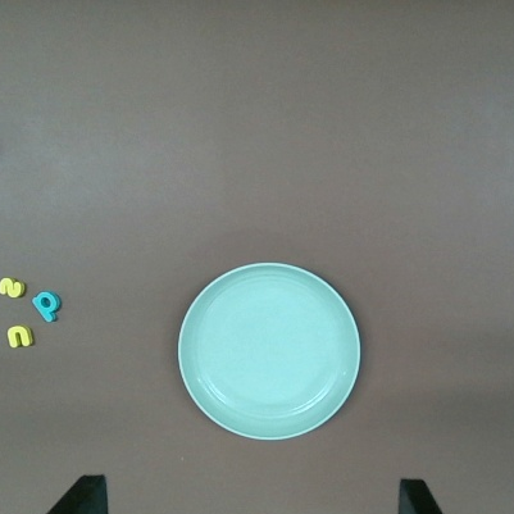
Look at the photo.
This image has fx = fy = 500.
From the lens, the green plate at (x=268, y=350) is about 22.1 in away.
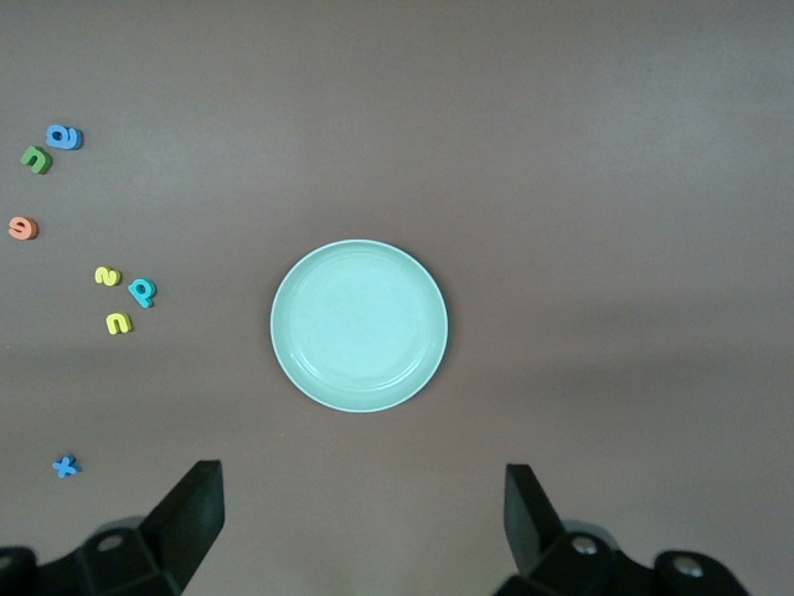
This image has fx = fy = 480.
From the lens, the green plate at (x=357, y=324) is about 21.9 in away.
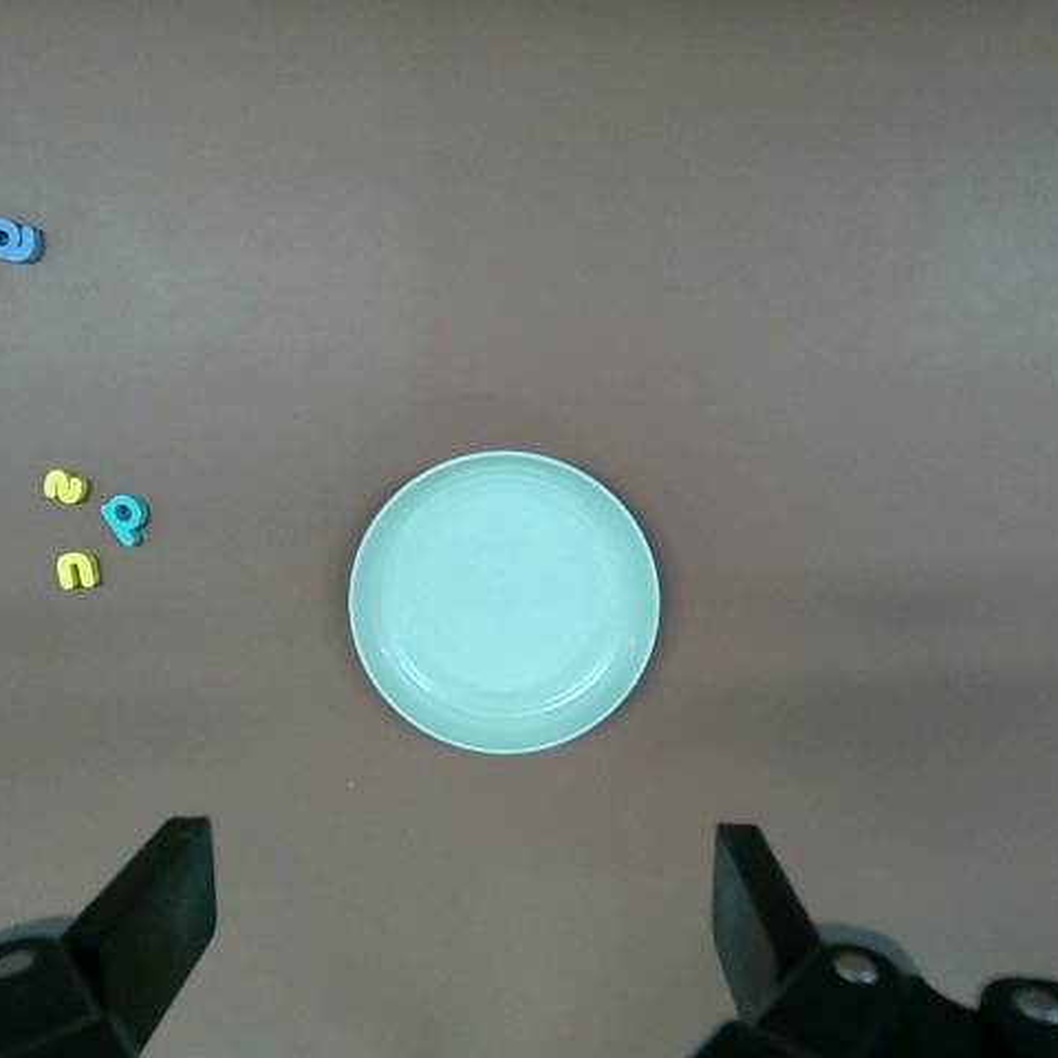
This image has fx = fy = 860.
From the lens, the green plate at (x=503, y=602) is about 22.2 in away.
